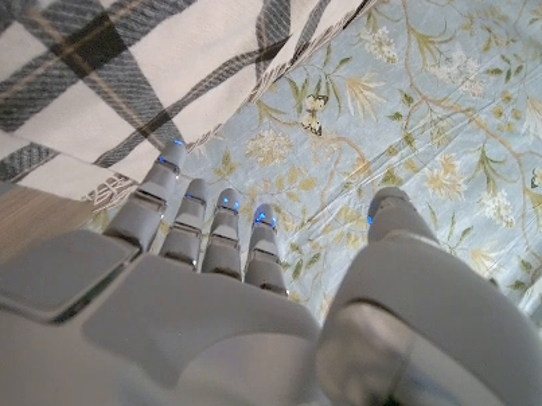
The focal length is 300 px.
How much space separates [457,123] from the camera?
71.1 cm

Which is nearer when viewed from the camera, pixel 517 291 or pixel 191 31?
pixel 191 31

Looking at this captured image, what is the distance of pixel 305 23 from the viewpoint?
43.6cm

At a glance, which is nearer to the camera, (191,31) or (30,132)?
(30,132)

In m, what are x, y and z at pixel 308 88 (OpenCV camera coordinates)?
(0.076, -0.222, 0.630)

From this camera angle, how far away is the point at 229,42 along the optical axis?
299 mm

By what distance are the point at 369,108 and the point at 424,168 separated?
0.171 meters

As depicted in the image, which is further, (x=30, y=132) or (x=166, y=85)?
(x=166, y=85)

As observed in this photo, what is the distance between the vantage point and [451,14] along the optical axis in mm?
749

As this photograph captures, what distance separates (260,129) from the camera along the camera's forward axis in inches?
23.33

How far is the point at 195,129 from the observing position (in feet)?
1.505

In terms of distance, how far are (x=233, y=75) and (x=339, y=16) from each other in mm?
265

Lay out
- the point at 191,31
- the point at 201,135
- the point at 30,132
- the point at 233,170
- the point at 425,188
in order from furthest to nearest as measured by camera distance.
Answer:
the point at 425,188 > the point at 233,170 > the point at 201,135 > the point at 191,31 > the point at 30,132

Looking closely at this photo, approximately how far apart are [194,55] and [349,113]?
44.0cm

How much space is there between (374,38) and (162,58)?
59.1 cm

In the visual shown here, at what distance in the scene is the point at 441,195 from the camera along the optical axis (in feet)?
2.220

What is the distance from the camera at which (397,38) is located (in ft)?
2.300

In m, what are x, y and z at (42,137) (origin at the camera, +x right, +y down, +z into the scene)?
(-0.177, -0.047, 0.220)

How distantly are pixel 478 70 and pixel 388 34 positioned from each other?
23.9cm

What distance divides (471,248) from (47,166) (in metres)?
0.770

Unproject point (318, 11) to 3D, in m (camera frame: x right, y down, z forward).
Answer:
(0.064, -0.249, 0.427)

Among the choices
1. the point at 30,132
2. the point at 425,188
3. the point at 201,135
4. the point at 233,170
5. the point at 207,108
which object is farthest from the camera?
the point at 425,188

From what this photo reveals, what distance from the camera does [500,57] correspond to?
768mm
